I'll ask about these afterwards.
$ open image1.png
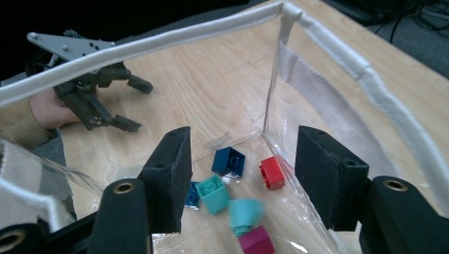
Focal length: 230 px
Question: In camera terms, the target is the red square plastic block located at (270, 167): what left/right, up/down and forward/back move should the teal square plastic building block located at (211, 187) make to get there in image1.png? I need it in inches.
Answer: 2.9 inches right, 1.0 inches up and 0.2 inches back

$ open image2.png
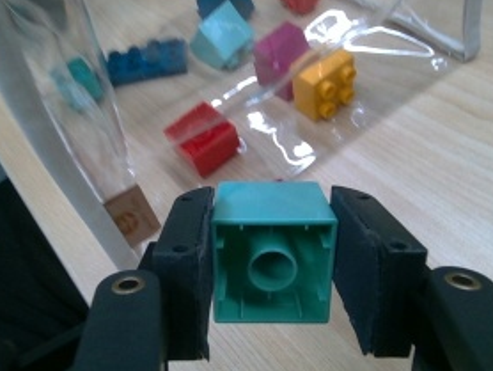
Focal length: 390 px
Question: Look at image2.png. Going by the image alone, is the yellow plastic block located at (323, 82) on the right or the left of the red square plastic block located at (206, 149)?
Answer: right

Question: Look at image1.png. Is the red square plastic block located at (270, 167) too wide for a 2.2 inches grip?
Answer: no

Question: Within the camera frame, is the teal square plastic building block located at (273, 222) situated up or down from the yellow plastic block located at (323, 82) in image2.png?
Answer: down

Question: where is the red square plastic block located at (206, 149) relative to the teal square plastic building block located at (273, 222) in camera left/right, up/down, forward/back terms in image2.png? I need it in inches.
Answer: 1.0 inches left, 1.2 inches up and 5.1 inches forward

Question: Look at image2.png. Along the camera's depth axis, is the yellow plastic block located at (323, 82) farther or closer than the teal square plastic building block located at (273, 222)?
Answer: farther

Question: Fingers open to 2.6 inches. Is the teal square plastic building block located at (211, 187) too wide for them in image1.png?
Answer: no

